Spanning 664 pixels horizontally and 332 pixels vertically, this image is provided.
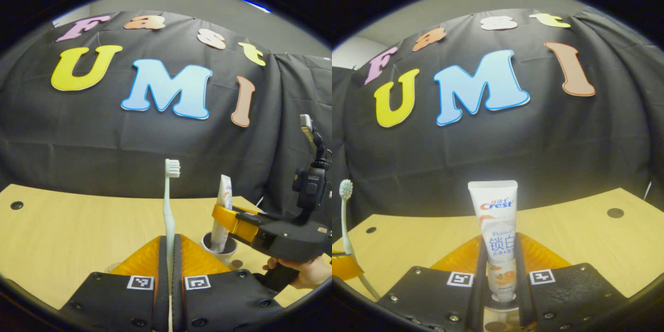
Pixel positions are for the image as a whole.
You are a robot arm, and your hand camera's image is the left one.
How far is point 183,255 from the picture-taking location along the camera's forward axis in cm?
9.1

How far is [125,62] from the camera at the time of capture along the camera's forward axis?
0.543 metres

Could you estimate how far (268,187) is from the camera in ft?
2.958

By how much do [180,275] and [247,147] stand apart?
2.932 feet

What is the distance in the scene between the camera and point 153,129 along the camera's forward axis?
2.221 ft

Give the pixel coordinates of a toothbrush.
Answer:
[170,225]

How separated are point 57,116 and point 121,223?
0.642 meters

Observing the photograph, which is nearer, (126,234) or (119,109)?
(126,234)

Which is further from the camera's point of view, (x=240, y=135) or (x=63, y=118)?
(x=240, y=135)

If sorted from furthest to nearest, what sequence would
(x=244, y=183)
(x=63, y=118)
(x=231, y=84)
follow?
(x=244, y=183) > (x=231, y=84) > (x=63, y=118)

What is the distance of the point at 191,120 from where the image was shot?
2.266 ft

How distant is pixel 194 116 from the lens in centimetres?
68.8

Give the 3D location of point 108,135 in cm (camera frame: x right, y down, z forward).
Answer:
(-26.8, -16.6, 63.7)

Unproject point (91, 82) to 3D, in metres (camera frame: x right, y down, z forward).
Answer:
(-0.377, -0.478, 0.554)

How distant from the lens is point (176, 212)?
0.538 meters

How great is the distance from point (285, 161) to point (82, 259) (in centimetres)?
119.7

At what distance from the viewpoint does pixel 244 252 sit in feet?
1.056

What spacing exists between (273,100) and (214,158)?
2.168ft
